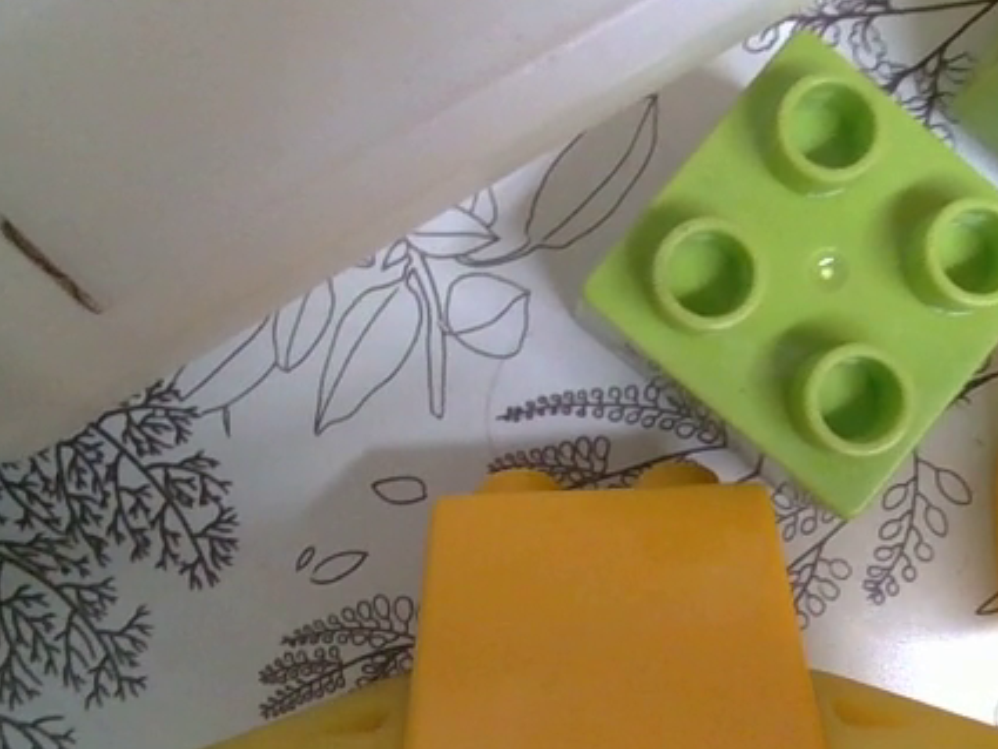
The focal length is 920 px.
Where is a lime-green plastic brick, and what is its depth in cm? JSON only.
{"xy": [825, 273], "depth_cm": 7.9}
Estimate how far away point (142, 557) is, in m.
0.095
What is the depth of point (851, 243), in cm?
7.9
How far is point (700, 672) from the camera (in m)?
0.072
